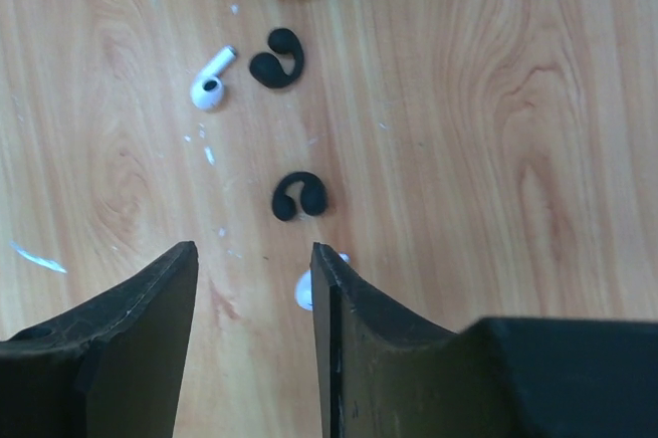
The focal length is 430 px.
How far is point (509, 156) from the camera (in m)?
0.198
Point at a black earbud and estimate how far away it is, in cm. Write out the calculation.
Location: (283, 42)
Edges: (263, 85), (296, 38)
Size in the image = sqrt((296 - 263)**2 + (85 - 38)**2) = 57 px
Actual size ~ 2.6 cm
Distance from the camera = focal length * actual size / size in the image = 430 * 2.6 / 57 = 19.6 cm
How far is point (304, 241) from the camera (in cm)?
21.0
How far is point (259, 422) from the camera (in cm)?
22.0
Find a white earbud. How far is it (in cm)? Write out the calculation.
Location: (206, 89)
Edges: (201, 108), (221, 49)
Size in the image = sqrt((221 - 201)**2 + (108 - 49)**2) = 62 px
Actual size ~ 3.0 cm
Distance from the camera = focal length * actual size / size in the image = 430 * 3.0 / 62 = 20.8 cm
